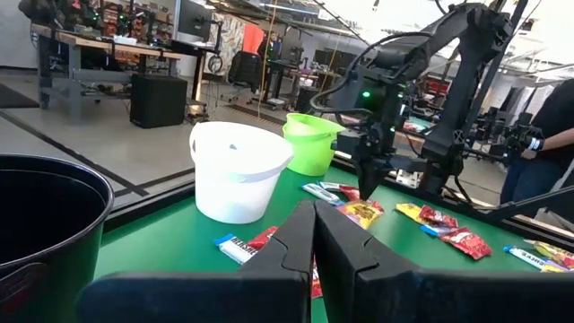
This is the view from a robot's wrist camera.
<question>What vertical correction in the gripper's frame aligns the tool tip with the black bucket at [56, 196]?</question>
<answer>Down 54 millimeters</answer>
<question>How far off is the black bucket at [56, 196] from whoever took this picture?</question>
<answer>~245 millimeters</answer>
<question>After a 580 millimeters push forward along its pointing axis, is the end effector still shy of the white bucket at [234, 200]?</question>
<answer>No</answer>
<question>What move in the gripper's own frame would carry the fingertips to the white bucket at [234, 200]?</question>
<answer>Left 87 millimeters, down 130 millimeters and forward 266 millimeters</answer>
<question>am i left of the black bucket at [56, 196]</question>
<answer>No</answer>
